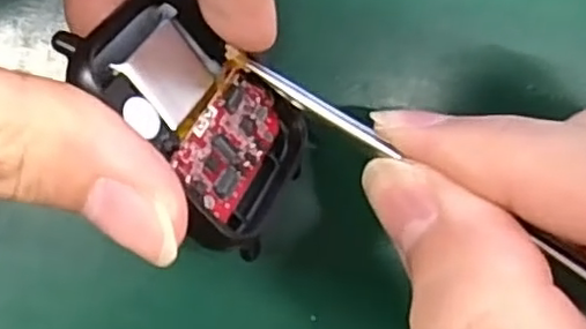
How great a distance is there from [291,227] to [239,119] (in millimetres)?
29

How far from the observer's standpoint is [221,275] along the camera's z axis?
0.480 ft

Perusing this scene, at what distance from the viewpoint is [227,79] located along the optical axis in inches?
5.20

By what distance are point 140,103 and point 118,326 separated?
0.050 metres

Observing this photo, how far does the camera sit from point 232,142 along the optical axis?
0.424 ft

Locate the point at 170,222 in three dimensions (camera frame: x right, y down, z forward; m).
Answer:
(-0.018, 0.008, 0.106)

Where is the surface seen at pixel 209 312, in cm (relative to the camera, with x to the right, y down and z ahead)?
(-1.7, 2.9, 14.6)

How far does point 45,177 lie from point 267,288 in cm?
6.0

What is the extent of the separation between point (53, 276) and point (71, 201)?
3.9cm

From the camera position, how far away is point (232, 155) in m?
0.128

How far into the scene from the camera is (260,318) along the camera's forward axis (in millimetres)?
148

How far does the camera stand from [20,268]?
0.137 m

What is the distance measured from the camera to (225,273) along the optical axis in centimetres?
14.7

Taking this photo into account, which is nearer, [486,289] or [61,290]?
[486,289]

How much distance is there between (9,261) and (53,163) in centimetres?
4.6

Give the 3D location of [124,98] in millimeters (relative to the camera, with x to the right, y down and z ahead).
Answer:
(-27, -10, 112)

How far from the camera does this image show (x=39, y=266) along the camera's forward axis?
0.138 meters

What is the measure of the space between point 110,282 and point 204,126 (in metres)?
0.039

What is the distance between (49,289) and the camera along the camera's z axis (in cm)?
13.8
